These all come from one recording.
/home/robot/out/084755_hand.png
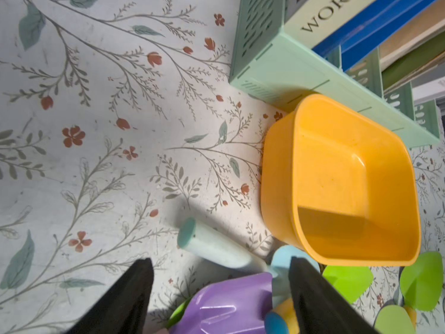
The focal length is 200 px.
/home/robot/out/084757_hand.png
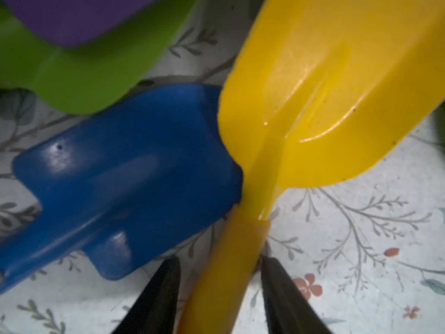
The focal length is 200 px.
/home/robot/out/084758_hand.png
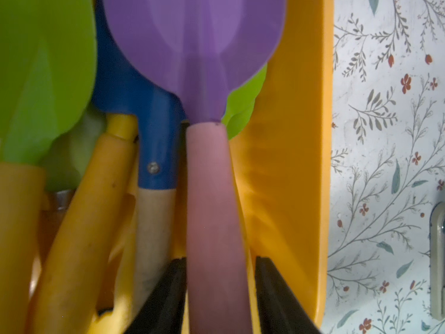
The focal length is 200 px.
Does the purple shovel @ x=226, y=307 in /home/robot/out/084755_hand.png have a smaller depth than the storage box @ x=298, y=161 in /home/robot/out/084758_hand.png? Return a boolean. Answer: False
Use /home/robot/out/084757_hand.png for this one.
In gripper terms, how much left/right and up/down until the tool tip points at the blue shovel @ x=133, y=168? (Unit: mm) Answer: 32mm left, 49mm up
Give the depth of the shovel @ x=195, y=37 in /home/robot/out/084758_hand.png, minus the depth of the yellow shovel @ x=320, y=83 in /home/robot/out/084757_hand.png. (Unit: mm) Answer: 20mm
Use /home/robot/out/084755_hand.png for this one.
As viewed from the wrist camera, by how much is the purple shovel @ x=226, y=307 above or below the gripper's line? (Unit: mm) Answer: 109mm down
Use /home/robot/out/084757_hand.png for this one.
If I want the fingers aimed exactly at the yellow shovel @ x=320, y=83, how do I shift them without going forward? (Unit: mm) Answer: 34mm right, 78mm up
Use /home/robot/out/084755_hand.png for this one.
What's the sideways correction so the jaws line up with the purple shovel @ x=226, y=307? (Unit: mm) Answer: 8mm right
